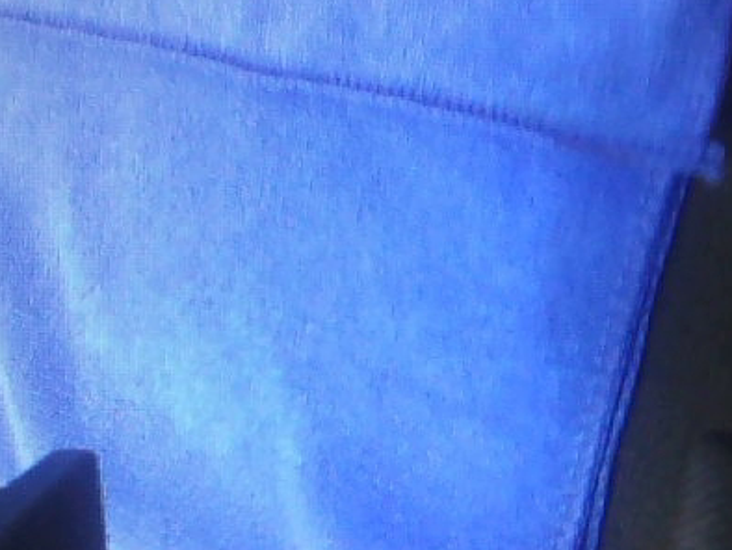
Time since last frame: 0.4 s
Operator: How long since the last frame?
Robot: It has been 0.4 s since the last frame.
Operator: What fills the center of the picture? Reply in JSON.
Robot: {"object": "blue fabric"}
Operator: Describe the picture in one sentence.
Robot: A close-up of soft blue fabric with a stitched seam across it and a hemmed edge on the right, against a dark background, with a dark shape in the bottom-left corner.
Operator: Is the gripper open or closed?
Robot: Can't tell from this view
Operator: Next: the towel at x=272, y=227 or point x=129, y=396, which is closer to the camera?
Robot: the towel at x=272, y=227
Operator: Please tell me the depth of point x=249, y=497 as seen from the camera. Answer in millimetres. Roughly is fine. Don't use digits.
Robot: two hundred thirty-four millimetres
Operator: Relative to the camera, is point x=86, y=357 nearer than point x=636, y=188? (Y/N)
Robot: N
